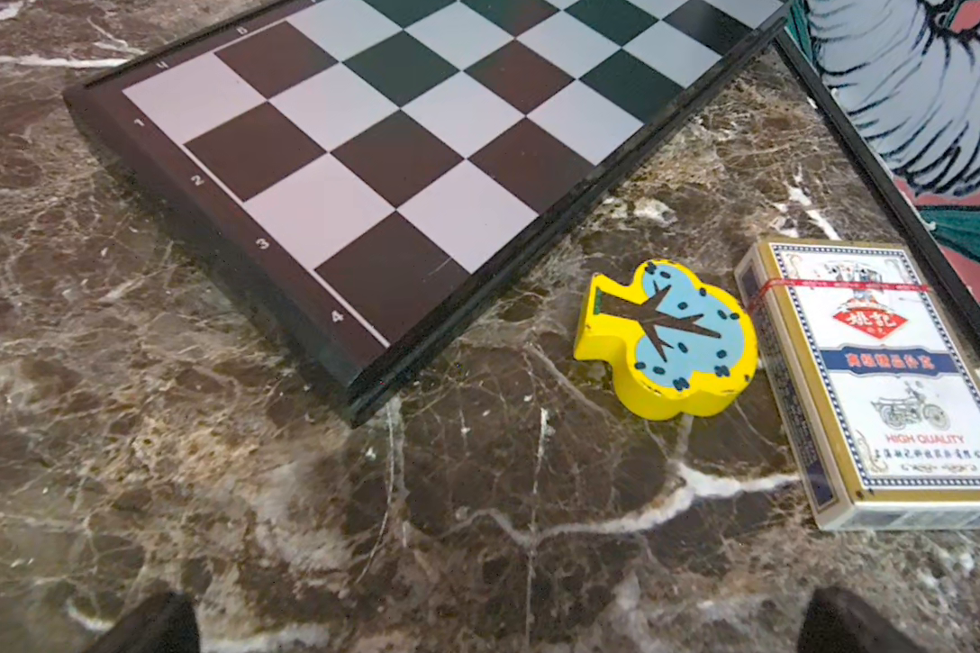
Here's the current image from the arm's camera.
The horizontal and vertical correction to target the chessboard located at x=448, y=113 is 16 millimetres left and 39 millimetres up.
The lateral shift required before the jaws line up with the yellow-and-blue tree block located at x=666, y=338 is 55 millimetres right.
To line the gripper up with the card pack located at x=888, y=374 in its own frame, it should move 125 millimetres right and 23 millimetres down.
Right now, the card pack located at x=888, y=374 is 159 millimetres from the gripper tips.
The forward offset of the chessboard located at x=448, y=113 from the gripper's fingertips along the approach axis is 154 millimetres.
